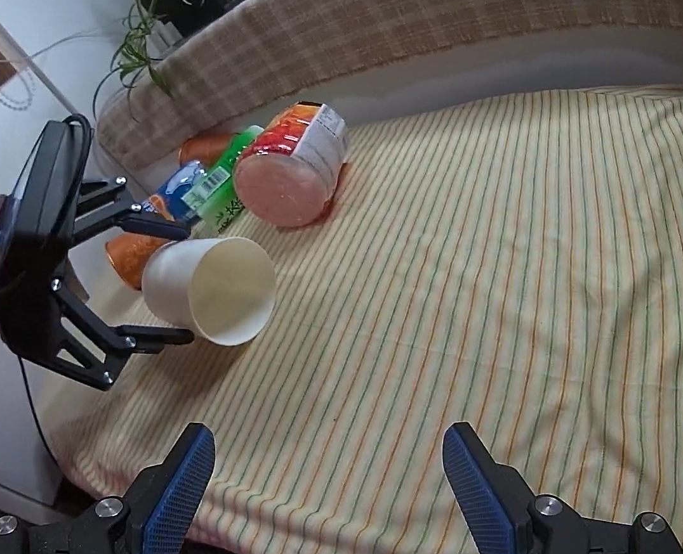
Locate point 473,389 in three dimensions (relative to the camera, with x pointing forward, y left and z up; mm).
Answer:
(176, -64, -53)

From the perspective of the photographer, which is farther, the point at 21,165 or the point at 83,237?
the point at 21,165

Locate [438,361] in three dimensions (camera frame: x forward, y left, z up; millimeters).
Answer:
(195, -51, -43)

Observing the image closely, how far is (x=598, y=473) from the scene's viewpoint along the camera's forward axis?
118 millimetres

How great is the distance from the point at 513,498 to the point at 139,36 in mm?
570

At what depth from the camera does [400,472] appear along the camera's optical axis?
0.16 metres

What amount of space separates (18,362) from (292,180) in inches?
22.11

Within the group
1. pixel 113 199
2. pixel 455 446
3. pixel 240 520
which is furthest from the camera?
pixel 113 199

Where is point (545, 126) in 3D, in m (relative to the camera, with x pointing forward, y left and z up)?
(0.279, -0.170, 0.131)

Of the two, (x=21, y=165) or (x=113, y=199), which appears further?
(x=21, y=165)

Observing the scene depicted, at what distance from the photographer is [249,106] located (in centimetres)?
47.1

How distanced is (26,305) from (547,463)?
26.1 centimetres

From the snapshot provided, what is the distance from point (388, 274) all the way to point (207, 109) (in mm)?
404

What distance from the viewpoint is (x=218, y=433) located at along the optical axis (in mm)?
231

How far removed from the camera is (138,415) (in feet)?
0.92

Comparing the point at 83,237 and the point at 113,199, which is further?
the point at 113,199

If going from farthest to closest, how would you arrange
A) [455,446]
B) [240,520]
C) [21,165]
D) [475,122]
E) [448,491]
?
[21,165] > [475,122] > [240,520] > [448,491] > [455,446]

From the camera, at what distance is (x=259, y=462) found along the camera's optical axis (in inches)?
7.93

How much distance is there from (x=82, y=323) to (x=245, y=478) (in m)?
0.14

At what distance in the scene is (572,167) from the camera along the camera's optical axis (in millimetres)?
236

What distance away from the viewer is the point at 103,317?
446 millimetres

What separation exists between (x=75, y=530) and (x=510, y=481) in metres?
0.10

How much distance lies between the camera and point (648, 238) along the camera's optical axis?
0.560ft
